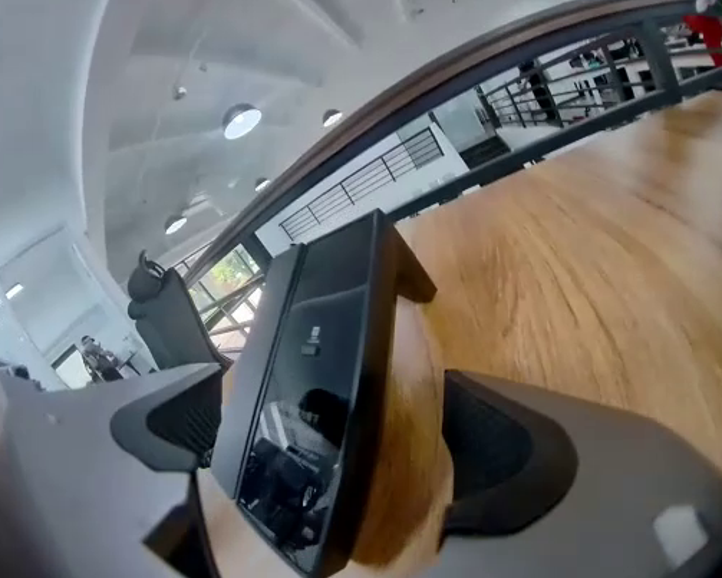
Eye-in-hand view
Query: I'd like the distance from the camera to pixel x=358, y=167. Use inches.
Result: 233.0
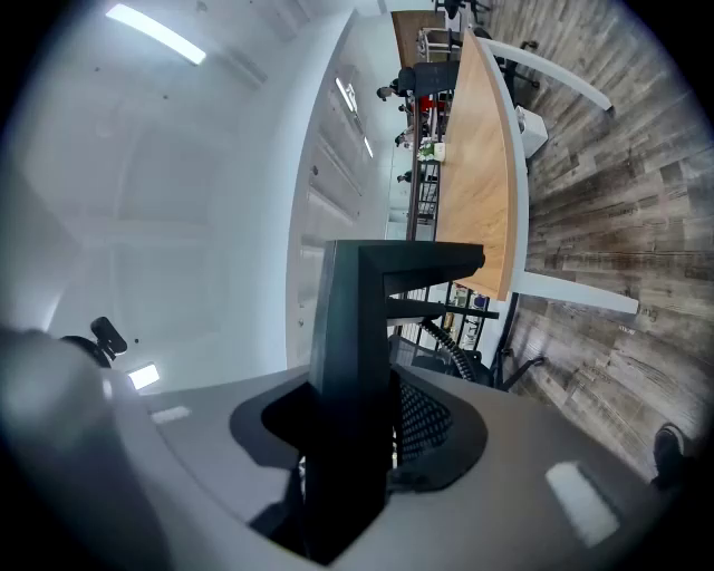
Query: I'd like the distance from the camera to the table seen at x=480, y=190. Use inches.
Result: 15.8
